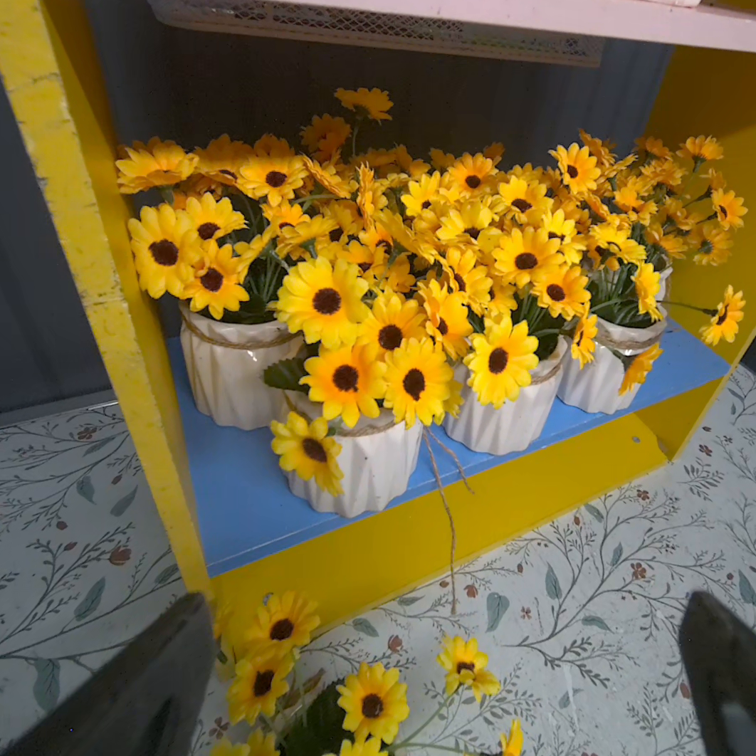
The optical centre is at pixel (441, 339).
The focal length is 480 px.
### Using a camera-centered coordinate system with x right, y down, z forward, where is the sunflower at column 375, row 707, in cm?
-3.5, 17.2, 24.1

